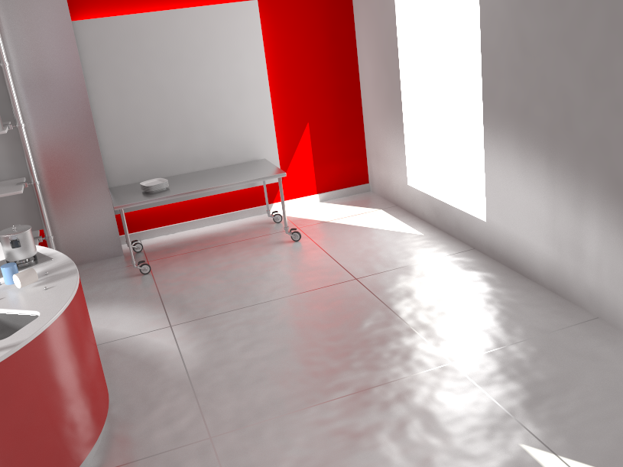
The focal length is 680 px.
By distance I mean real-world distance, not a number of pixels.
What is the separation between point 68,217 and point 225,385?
300 cm

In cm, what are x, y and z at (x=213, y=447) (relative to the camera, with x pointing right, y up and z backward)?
(-52, -114, -363)

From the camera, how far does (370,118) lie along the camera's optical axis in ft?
24.0

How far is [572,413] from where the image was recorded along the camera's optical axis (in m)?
3.52

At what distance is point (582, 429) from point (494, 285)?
1.77 metres

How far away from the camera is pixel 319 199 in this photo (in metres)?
7.57

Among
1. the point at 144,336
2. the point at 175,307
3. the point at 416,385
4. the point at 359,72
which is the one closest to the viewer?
the point at 416,385

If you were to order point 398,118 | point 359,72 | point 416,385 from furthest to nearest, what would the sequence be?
point 359,72
point 398,118
point 416,385

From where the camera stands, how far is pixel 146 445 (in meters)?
3.71

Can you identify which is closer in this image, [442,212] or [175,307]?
[175,307]

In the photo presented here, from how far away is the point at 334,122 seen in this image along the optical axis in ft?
24.2

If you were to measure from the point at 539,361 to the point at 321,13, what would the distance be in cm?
444

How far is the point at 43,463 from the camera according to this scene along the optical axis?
10.6ft

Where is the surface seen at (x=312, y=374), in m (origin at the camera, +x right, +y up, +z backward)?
(0.01, -0.87, -4.19)

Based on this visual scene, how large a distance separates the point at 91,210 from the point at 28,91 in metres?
1.19

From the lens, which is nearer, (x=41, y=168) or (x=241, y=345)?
(x=241, y=345)

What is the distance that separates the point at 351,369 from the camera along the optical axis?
4.19m

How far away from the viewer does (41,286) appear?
3709 millimetres

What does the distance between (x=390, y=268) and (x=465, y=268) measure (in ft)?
1.99

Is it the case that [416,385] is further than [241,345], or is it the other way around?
[241,345]

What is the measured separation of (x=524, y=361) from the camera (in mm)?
4042

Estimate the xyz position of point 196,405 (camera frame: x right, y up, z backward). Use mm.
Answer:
(-681, -1016, -4029)

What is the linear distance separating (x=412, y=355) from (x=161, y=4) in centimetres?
422
